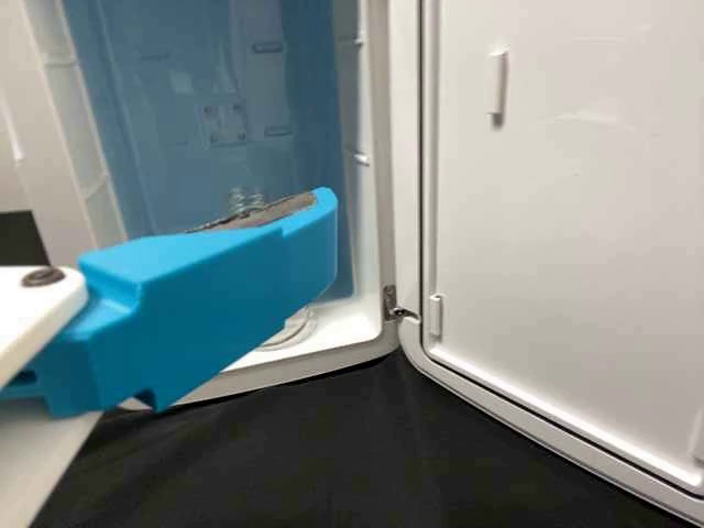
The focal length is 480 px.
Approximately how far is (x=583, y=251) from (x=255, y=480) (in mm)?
263

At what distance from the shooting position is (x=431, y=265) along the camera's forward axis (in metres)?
0.369

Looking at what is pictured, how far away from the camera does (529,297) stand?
0.312m

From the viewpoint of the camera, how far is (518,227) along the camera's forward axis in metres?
0.303

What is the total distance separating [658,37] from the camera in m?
0.219

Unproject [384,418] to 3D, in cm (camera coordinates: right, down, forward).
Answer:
(2.9, 12.2, 38.0)

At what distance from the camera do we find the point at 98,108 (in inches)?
18.47

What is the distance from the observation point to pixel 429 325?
387 millimetres

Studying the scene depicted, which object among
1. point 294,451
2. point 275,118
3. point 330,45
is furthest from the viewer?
point 275,118

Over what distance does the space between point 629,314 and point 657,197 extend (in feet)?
0.217

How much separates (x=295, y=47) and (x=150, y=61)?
148mm

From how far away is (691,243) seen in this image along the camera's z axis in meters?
0.233

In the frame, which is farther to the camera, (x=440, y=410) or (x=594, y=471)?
(x=440, y=410)

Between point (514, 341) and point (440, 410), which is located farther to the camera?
point (440, 410)

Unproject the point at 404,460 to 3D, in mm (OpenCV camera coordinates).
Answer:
(40, 139, 341)

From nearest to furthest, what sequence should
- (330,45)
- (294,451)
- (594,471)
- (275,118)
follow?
(594,471), (294,451), (330,45), (275,118)

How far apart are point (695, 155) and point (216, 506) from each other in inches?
13.46

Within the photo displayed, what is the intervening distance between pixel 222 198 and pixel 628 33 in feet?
1.422

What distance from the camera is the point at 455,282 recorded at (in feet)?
1.176

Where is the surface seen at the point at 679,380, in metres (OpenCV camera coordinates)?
(0.175, 0.061, 0.256)

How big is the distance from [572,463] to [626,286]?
0.136 m

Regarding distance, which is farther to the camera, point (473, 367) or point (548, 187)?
point (473, 367)

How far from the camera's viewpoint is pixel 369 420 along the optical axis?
1.249 feet
